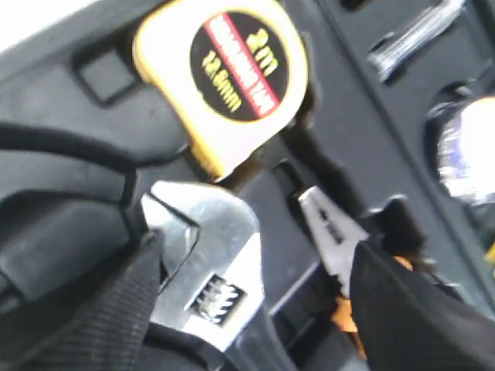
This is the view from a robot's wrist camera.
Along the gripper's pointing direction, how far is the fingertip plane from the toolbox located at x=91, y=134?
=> 22 millimeters
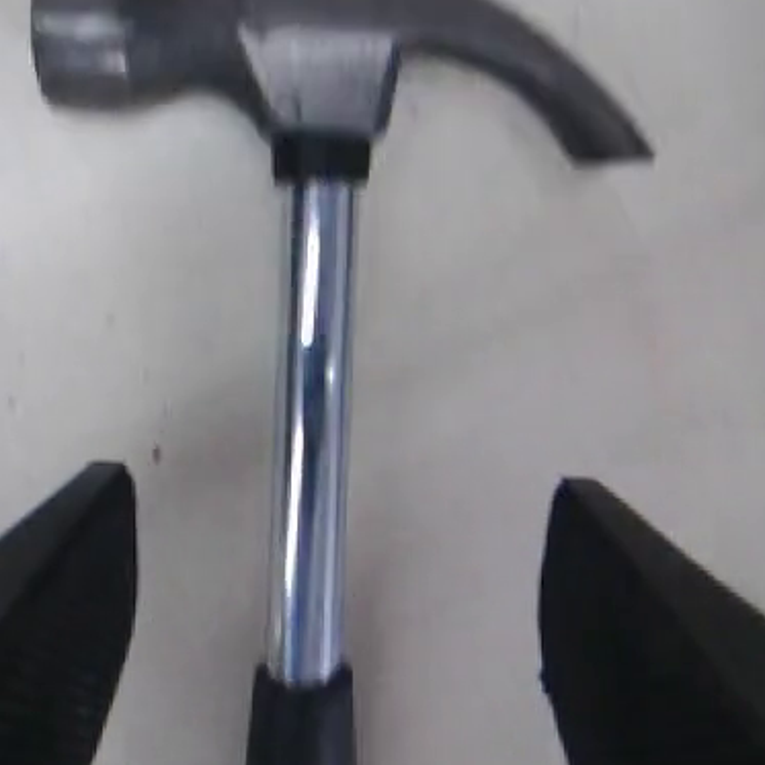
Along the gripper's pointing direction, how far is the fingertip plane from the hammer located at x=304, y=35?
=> 58 millimeters
